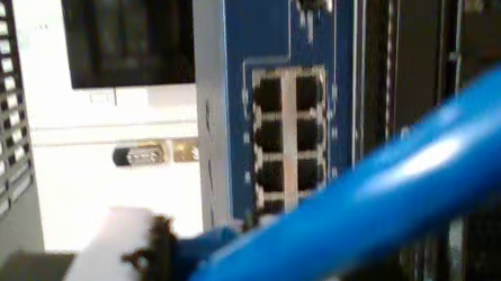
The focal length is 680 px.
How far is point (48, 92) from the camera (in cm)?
258.6
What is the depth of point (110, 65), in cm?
251.6
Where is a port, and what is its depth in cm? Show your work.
Position in the image: (267, 91)
Edges: (267, 78), (267, 111)
Size in pixels = 111 - 78 = 33 px
True size ≈ 1.1 cm
Depth = focal length * true size / size in pixels = 680 * 1.1 / 33 = 22.7 cm
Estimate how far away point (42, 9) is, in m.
2.490
